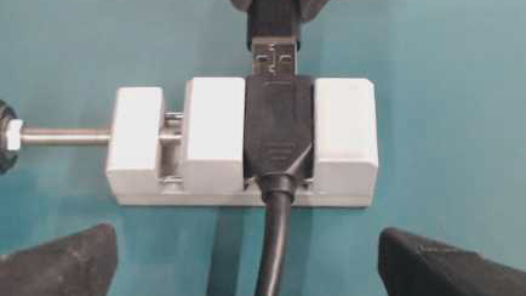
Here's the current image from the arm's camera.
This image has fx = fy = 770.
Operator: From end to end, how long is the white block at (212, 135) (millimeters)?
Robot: Roughly 26 millimeters
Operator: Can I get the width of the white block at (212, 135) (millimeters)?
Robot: Roughly 13 millimeters
